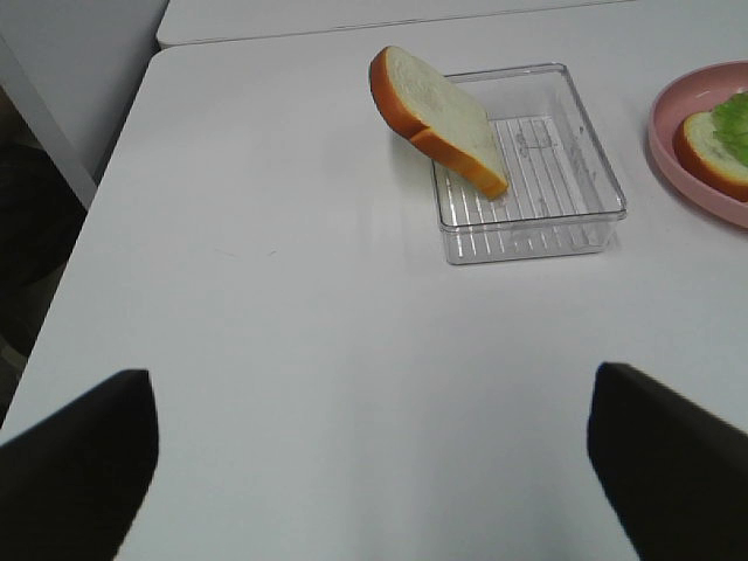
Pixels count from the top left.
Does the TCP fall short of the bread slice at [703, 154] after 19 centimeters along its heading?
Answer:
yes
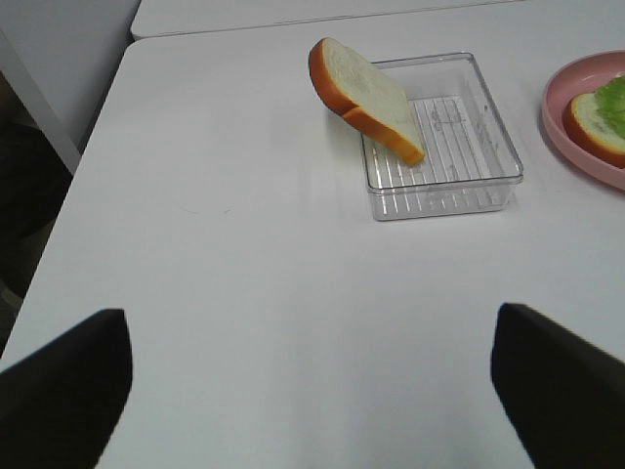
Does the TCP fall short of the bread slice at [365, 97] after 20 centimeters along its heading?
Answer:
yes
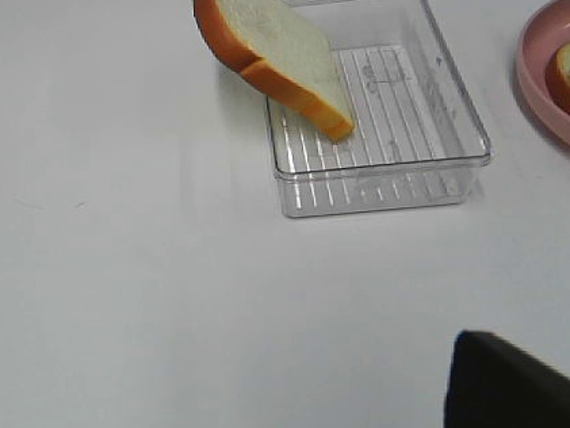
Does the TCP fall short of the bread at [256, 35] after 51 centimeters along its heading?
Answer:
no
